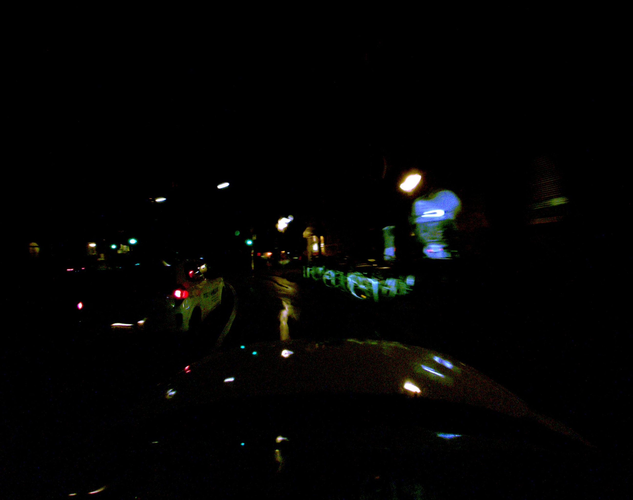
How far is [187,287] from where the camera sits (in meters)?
4.12

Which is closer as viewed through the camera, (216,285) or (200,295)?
(200,295)

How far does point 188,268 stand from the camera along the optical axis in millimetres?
4660

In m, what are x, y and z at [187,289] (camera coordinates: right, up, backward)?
(-2.31, -0.70, -4.09)

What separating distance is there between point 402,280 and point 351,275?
1.67 m

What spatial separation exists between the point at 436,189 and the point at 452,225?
1941 mm

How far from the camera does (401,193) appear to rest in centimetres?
1251

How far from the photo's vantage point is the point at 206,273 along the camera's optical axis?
5.65 meters

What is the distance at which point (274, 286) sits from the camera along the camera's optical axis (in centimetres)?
1042

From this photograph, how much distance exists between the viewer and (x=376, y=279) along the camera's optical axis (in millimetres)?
6397

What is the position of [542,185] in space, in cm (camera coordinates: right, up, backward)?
(629, 177, -672)

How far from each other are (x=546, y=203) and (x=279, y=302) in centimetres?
815

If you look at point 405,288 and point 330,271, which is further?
point 330,271

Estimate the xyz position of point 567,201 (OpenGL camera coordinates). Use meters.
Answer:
(6.27, 1.17, -6.02)

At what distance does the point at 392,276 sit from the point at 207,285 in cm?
437

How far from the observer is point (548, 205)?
6.67 metres

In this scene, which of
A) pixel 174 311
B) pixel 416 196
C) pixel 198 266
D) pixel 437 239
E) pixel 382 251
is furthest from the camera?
pixel 382 251

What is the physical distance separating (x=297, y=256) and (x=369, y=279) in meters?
24.6

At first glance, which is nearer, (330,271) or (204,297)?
(204,297)

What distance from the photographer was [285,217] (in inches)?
2363

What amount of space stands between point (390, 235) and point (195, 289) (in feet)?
37.5

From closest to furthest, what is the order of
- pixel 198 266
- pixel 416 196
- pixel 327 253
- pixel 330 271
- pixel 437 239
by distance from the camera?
pixel 198 266 → pixel 330 271 → pixel 437 239 → pixel 416 196 → pixel 327 253

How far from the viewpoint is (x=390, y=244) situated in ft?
45.1
